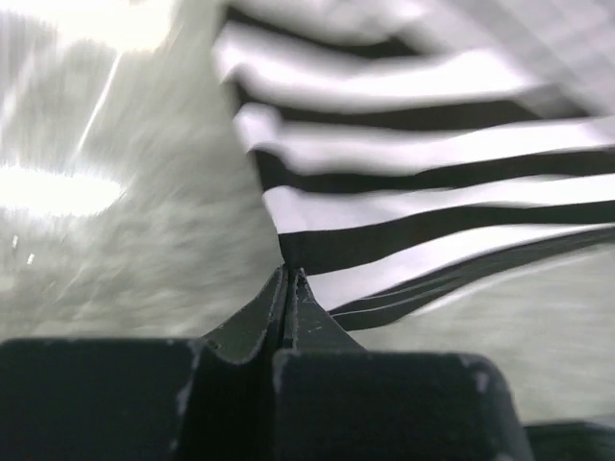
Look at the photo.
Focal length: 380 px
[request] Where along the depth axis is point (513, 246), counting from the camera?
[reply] From where the picture was taken, point (513, 246) is about 280 mm away.
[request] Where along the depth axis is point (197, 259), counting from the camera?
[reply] From where the picture was taken, point (197, 259) is about 212 mm away.
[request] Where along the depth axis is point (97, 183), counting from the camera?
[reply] From where the picture was taken, point (97, 183) is about 184 mm away.
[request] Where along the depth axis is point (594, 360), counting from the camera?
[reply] From where the picture was taken, point (594, 360) is about 368 mm away.
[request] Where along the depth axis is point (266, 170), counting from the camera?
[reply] From where the picture was taken, point (266, 170) is about 208 mm away.
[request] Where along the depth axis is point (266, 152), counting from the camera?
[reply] From where the picture was taken, point (266, 152) is about 204 mm away.
